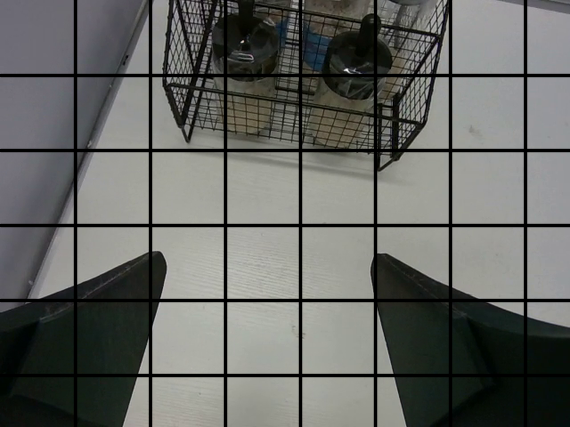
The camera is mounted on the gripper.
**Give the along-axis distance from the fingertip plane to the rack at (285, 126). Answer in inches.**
11.6 inches forward.

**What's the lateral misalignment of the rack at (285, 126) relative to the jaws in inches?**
Roughly 0.4 inches to the right.

